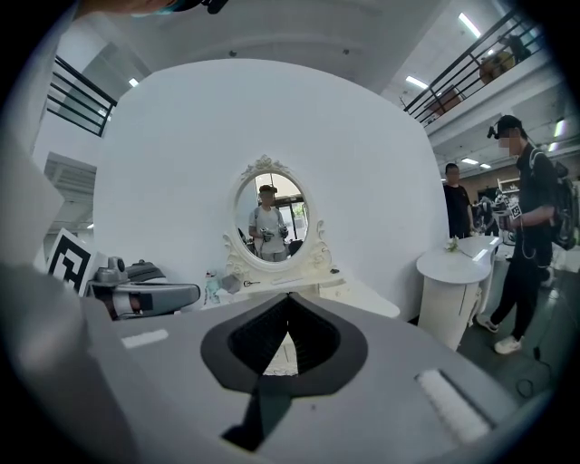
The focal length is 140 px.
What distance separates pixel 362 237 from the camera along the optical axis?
34.39 inches

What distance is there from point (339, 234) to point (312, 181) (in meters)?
0.382

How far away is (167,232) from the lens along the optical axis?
2.565 feet

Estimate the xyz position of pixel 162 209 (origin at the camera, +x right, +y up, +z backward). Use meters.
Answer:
(-0.911, 0.132, -0.779)

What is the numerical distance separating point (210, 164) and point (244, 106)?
0.531 m

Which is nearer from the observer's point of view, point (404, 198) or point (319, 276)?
point (319, 276)

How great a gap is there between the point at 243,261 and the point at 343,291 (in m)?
0.595

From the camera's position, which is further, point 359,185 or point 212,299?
point 359,185

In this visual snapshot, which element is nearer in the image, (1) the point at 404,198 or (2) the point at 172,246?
(2) the point at 172,246

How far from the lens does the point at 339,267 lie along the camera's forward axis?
850 mm

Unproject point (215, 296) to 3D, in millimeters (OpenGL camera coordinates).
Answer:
(-441, -411, -713)

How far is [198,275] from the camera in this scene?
791 mm

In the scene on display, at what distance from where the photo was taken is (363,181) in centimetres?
87.4

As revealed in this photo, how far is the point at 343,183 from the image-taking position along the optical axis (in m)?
0.861

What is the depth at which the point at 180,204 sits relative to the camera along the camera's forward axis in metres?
0.786

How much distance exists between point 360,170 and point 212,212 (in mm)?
1038

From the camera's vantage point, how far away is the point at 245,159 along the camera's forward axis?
2.650 feet

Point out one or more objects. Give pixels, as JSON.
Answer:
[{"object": "mirror", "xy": [269, 217]}]
